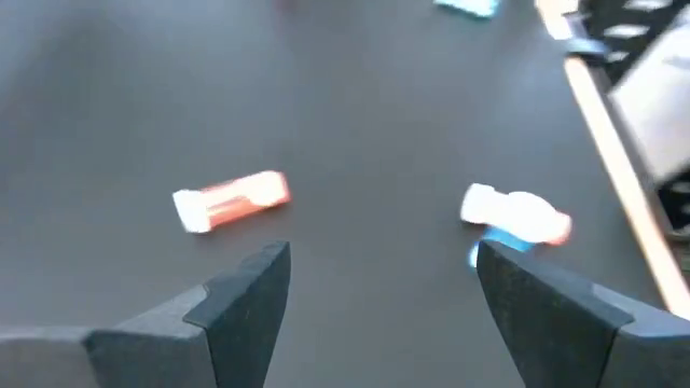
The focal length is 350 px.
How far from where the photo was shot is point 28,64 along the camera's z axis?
1.030 feet

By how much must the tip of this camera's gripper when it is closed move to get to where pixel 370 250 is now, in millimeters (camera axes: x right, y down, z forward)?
(5, 16, 123)

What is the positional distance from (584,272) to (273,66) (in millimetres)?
310

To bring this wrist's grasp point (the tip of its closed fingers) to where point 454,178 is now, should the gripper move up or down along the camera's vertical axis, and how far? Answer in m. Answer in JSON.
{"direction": "up", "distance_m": 0.034}

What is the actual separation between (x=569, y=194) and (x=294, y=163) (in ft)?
0.710

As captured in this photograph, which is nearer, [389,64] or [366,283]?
[366,283]

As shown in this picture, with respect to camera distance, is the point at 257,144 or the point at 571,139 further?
the point at 571,139

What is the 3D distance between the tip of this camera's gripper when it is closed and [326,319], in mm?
112

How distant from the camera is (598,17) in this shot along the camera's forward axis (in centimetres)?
53.0

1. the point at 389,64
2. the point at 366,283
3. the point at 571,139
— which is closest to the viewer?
the point at 366,283

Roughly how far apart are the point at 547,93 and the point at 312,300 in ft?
0.996

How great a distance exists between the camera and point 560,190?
10.75 inches

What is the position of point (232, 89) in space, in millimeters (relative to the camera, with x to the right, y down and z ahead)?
(-104, -97, 313)

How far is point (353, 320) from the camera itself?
0.206 metres

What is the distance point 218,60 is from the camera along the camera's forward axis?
0.335 metres

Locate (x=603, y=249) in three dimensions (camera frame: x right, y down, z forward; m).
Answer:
(0.182, 0.037, 0.246)

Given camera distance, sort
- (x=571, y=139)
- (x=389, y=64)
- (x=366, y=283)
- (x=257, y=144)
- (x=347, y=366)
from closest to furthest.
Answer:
(x=347, y=366) < (x=366, y=283) < (x=257, y=144) < (x=571, y=139) < (x=389, y=64)

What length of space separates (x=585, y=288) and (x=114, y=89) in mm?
361

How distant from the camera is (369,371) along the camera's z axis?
0.191 m

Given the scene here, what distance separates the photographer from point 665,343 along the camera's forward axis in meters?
0.048

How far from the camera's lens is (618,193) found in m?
0.276

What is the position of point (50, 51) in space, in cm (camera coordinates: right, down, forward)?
(-28.2, -13.9, 32.7)

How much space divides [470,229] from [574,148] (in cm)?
13.8

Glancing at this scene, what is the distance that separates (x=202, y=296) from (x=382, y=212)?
0.618 feet

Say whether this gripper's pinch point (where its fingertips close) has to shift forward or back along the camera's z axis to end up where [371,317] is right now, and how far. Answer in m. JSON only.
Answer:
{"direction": "forward", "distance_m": 0.099}

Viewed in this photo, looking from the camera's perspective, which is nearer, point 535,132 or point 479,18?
point 535,132

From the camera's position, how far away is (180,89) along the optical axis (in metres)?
0.308
